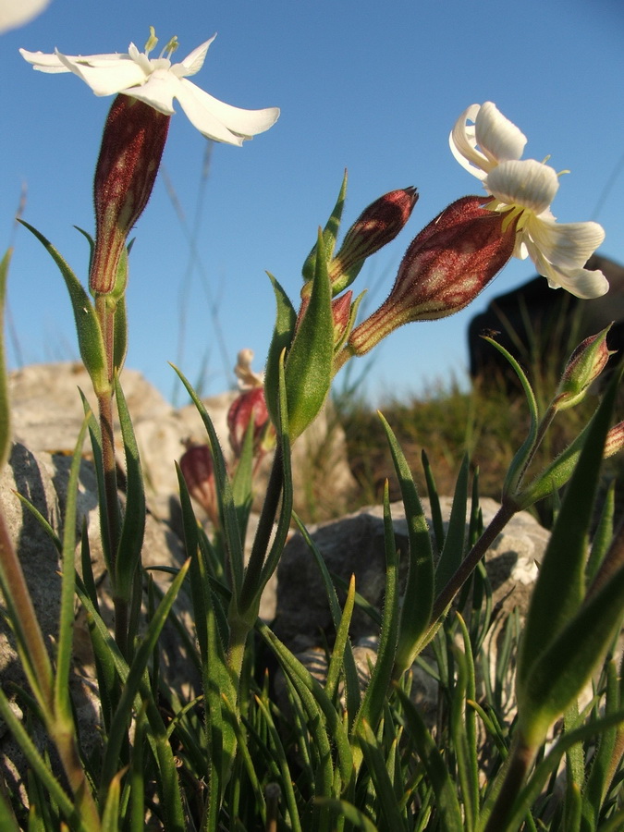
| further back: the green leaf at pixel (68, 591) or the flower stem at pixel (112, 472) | the flower stem |
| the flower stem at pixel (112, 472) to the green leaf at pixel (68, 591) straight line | 3.0 cm |
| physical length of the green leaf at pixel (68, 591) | 2.6 cm |
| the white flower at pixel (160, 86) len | 2.7 cm |
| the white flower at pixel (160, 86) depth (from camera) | 11.6 cm |
